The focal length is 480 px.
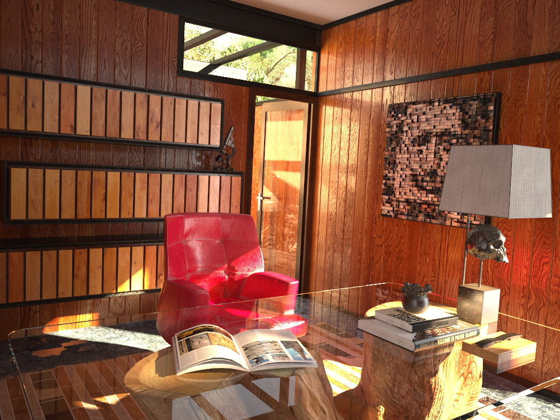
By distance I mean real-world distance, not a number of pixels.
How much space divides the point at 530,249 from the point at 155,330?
2.26 meters

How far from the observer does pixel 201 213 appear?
2861 millimetres

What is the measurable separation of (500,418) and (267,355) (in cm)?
170

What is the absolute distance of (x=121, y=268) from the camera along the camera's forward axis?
3.34 m

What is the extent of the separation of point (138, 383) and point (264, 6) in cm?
349

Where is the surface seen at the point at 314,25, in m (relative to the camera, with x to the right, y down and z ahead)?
(0.31, -1.68, 4.41)

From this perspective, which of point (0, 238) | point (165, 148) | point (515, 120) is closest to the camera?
point (515, 120)

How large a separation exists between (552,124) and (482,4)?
0.95m

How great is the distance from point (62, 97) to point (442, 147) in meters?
2.50

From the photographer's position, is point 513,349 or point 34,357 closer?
point 34,357

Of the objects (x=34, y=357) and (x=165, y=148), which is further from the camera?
(x=165, y=148)

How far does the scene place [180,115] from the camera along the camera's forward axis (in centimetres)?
347

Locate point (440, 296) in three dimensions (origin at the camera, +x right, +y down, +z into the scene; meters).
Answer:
(0.81, 0.44, 2.44)

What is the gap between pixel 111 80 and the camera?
11.5 feet

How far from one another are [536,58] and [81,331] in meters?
2.80

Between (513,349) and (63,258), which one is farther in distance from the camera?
(63,258)

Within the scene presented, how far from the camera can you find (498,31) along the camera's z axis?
3050 millimetres

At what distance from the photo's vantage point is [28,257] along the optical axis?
3.01 m

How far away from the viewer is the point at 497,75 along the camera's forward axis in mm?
3058

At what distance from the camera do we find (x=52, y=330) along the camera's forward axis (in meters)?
1.69

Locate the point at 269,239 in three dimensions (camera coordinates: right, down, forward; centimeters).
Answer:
(-11, 31, 501)

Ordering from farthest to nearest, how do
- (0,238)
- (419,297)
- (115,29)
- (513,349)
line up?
1. (115,29)
2. (0,238)
3. (419,297)
4. (513,349)

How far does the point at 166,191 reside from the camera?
3468 mm
